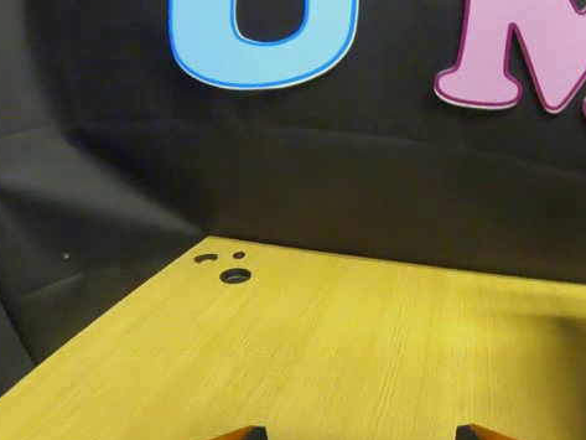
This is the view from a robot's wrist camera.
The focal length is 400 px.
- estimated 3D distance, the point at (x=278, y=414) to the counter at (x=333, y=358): 118 mm
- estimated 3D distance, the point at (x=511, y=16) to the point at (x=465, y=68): 110 mm
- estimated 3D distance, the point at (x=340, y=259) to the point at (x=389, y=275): 106 mm
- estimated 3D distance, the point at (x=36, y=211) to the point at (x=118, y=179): 186 mm
